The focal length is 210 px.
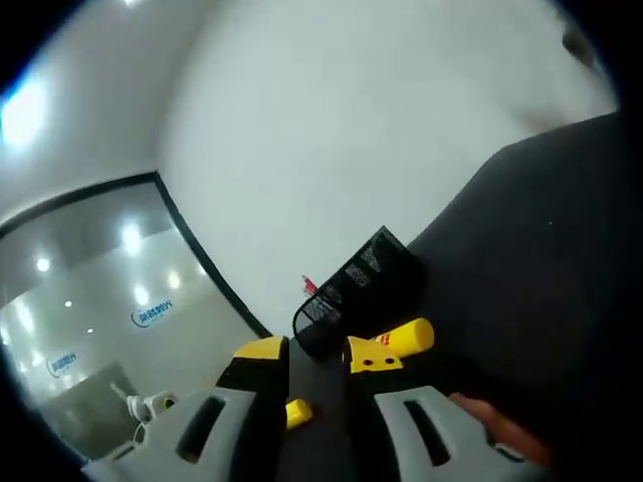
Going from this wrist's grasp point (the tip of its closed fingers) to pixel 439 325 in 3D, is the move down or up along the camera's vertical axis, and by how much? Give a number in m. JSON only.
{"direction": "down", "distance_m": 0.023}

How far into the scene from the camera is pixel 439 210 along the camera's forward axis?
53.1 centimetres

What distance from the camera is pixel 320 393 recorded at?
22.4 cm

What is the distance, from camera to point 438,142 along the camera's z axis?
477 mm

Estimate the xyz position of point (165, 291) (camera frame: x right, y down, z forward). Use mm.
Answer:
(-799, 270, 876)

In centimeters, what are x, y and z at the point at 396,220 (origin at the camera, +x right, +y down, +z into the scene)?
(23.0, -5.8, 60.1)

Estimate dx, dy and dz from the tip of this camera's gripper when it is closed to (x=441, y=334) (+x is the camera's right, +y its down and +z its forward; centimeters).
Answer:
(9.4, 2.6, 1.9)

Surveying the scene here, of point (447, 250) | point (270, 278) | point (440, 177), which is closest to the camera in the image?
point (447, 250)

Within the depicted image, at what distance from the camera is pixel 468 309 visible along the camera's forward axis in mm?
139

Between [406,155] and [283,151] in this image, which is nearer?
[406,155]

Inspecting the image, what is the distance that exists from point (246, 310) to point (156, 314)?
19.74 inches

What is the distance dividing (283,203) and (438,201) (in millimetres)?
527

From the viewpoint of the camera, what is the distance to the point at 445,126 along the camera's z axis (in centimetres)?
45.0

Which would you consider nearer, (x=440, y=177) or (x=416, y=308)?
(x=416, y=308)

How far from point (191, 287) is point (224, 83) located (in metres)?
1.07

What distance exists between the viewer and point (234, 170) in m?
0.85

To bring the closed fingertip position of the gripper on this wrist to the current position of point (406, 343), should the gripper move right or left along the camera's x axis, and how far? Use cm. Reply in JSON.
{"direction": "right", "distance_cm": 6.1}

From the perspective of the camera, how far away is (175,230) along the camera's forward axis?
1.15 metres

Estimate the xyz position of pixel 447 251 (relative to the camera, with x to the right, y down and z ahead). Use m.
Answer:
(0.200, 0.018, 0.287)

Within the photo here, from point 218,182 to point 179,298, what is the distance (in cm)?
63.4

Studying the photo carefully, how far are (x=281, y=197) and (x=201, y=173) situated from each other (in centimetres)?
56.3

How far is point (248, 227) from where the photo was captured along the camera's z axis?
89.5 cm

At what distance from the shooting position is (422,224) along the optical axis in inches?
22.28

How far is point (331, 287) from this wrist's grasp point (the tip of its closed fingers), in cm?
26.4

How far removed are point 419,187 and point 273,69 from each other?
0.70m

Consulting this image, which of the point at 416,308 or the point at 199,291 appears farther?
the point at 199,291

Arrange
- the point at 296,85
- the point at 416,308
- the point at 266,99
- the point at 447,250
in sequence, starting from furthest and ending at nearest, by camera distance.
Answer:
1. the point at 266,99
2. the point at 296,85
3. the point at 447,250
4. the point at 416,308
